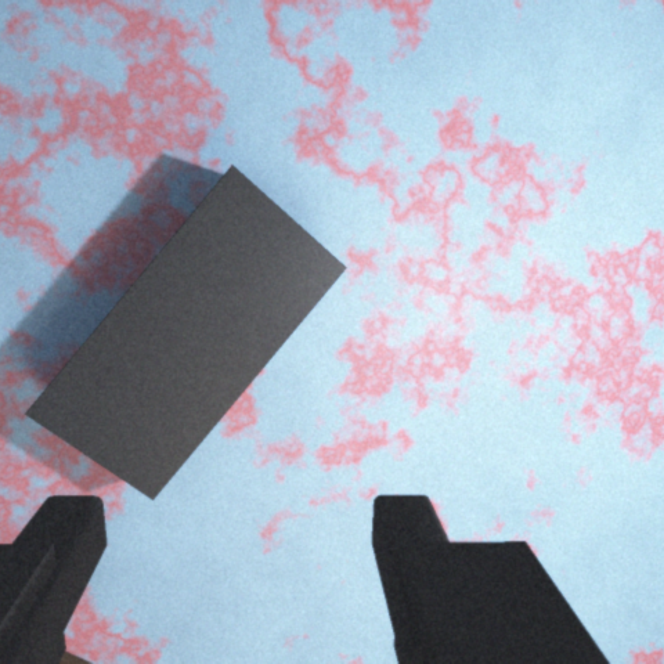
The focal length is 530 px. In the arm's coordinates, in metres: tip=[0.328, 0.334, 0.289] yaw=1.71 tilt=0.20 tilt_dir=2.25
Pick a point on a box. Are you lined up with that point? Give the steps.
Box: at (188, 336)
Spot straight below the gripper: (207, 336)
Error right in the image ≈ -0.013 m
Error up in the image ≈ 0.001 m
Image right, in the arm's axes = (cos(yaw), sin(yaw)) = (cos(1.71), sin(1.71)) = (-0.139, 0.990)
Image up, in the arm's axes = (-sin(yaw), cos(yaw)) = (-0.990, -0.139)
Move = error right × image right + error up × image up = -0.013 × (-0.139, 0.990) + 0.001 × (-0.990, -0.139) = (0.001, -0.013) m
Goal = tip + move = (0.328, 0.334) + (0.001, -0.013) = (0.329, 0.321) m
Length of the move = √(0.001² + (-0.013)²) = 0.013 m
Lined up (within 0.02 m)? 0.013 < 0.02, so yes
